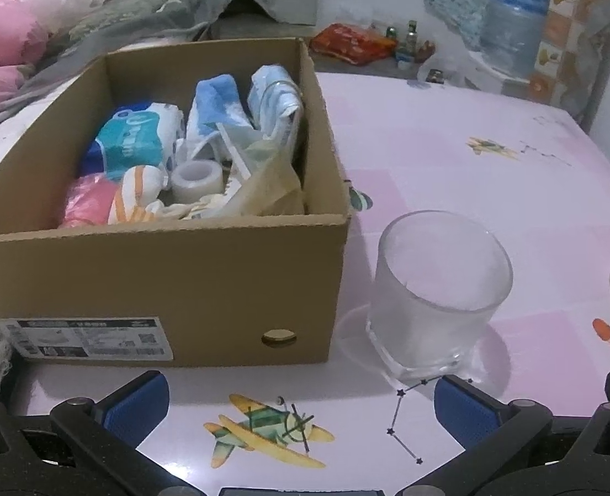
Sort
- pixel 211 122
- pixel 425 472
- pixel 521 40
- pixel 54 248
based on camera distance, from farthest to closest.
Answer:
pixel 521 40
pixel 211 122
pixel 425 472
pixel 54 248

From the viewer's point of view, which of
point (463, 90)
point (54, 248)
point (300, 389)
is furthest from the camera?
point (463, 90)

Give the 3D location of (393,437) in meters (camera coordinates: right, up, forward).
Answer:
(0.050, -0.105, 0.210)

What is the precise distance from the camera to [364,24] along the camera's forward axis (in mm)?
2298

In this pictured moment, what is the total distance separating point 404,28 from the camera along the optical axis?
2.185m

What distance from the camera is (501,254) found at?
212mm

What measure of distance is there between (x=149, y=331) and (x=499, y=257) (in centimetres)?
19.5

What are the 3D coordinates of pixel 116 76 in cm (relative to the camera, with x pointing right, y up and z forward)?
(-19.9, 18.7, 38.5)

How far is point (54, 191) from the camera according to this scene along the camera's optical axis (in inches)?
11.02

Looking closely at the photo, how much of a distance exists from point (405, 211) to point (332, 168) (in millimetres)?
164

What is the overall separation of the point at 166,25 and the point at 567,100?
102.4 cm

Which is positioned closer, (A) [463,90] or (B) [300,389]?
(B) [300,389]

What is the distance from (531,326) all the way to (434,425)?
11.7 centimetres

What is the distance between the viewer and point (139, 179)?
29.7cm

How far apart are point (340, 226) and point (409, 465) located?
5.31 inches

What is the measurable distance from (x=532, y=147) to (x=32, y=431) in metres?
0.574

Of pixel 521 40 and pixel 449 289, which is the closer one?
pixel 449 289

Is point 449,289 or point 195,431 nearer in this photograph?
point 195,431

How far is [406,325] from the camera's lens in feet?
0.672

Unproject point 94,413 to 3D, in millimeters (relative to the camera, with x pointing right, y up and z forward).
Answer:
(-53, -41, 88)

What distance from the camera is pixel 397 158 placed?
42.6 cm

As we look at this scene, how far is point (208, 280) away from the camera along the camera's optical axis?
18.6cm

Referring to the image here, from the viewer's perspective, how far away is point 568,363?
0.246 meters
